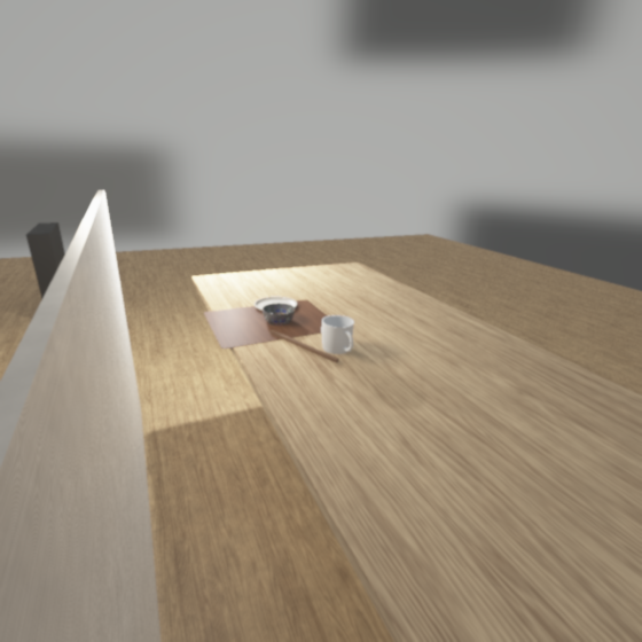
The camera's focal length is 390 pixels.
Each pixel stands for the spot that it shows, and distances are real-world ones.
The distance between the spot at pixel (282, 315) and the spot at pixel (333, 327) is 0.25 meters.
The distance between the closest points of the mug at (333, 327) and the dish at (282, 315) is 0.18 meters.
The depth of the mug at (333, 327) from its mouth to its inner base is 0.08 meters.
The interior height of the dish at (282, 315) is 0.05 meters.
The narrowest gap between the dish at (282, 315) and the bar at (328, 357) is 0.05 meters.
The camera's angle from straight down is 67°.
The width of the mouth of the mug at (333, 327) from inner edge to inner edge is 0.09 meters.
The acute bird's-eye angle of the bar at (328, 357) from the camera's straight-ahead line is 49°.
